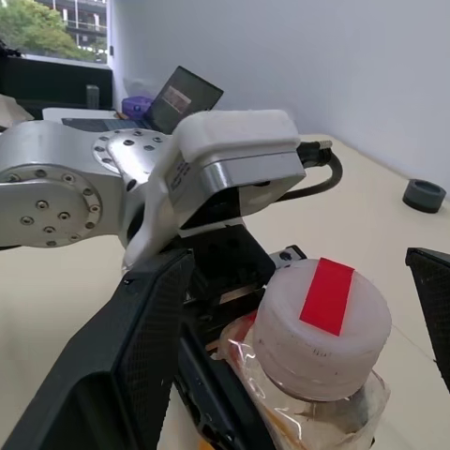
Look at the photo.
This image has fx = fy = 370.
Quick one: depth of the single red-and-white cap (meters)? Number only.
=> 0.103
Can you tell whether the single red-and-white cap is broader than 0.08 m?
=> No.
